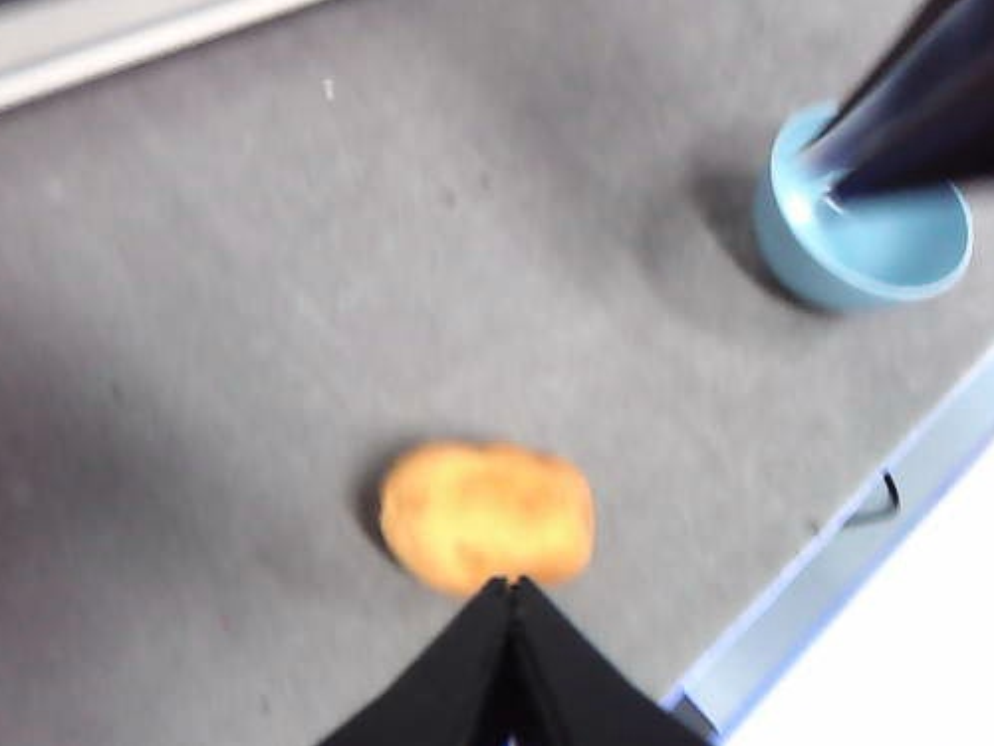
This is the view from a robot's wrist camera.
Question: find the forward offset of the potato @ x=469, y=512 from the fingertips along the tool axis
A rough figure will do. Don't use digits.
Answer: Twenty-three centimetres.

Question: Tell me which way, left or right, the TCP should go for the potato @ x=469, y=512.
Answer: Left.

